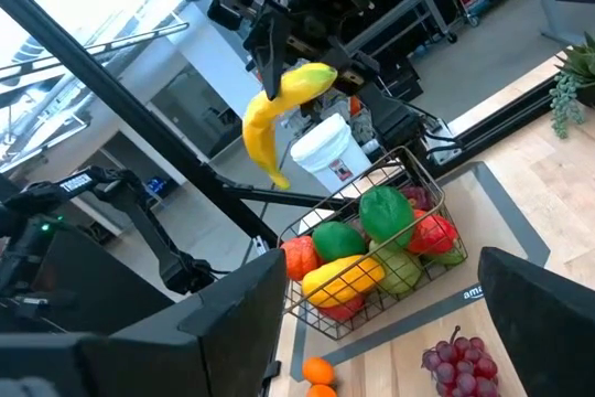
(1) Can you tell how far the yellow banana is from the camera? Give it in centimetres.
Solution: The z-distance from the camera to the yellow banana is 33.3 cm.
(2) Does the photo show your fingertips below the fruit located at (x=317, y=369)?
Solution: No.
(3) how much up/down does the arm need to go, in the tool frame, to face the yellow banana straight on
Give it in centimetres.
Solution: The TCP, moving up or down in the tool frame to center on the yellow banana, needs to go 4.2 cm up.
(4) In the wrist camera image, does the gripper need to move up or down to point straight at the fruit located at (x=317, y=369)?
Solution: Judging by the wrist camera, the tool tip reaches alignment with the fruit located at (x=317, y=369) by moving down.
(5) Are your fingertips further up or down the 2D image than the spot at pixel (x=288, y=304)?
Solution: In the 2D image, the fingertips appear further up.
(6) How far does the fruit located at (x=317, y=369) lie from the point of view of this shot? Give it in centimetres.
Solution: The fruit located at (x=317, y=369) has a depth from the camera of 47.1 cm.
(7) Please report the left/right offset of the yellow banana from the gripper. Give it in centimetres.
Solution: The lateral offset of the yellow banana from the gripper fingertips is 5.0 cm left.
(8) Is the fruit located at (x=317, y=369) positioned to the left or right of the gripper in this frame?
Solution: To center on the fruit located at (x=317, y=369), the arm must translate left.
